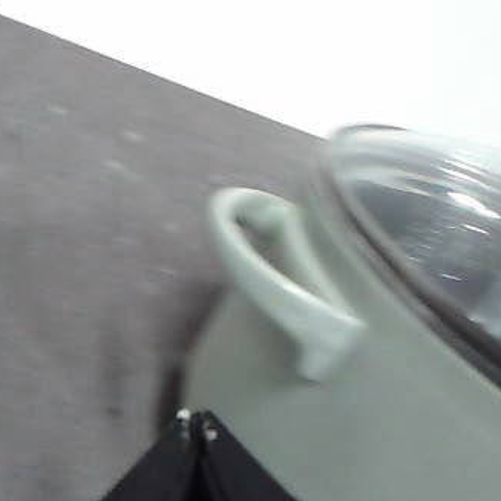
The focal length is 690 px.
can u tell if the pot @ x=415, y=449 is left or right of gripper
The pot @ x=415, y=449? right.

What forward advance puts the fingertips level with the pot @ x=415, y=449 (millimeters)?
Roughly 53 mm.

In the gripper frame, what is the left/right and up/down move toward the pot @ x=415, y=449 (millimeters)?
You'd move 61 mm right and 37 mm down.

